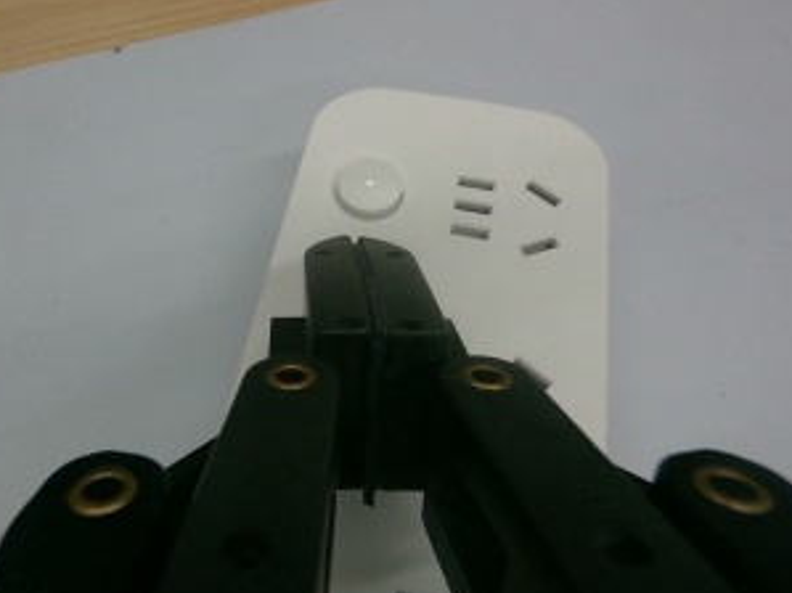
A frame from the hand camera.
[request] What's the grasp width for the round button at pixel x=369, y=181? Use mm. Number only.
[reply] 14
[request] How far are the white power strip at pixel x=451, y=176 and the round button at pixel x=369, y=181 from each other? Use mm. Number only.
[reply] 19
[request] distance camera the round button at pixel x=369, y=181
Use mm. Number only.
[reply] 124
